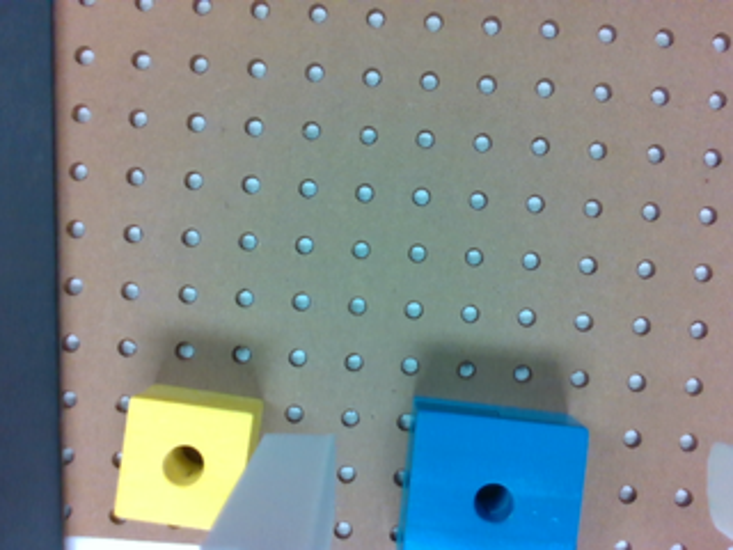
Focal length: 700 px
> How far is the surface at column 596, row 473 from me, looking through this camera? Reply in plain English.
In this image, the depth of the surface at column 596, row 473 is roughly 0.318 m.
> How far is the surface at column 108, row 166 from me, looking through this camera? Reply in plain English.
In this image, the depth of the surface at column 108, row 166 is roughly 0.313 m.
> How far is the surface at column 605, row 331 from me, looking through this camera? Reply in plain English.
In this image, the depth of the surface at column 605, row 331 is roughly 0.315 m.
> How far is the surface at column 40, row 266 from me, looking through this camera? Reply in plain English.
In this image, the depth of the surface at column 40, row 266 is roughly 0.309 m.
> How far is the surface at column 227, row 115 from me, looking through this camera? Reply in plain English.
In this image, the depth of the surface at column 227, row 115 is roughly 0.312 m.
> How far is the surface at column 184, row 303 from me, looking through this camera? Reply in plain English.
In this image, the depth of the surface at column 184, row 303 is roughly 0.315 m.
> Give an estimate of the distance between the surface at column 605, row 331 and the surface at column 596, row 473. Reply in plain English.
The actual distance between the surface at column 605, row 331 and the surface at column 596, row 473 is close to 0.064 m.
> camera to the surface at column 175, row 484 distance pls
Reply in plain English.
Relative to the camera, the surface at column 175, row 484 sits at a depth of 0.288 m.
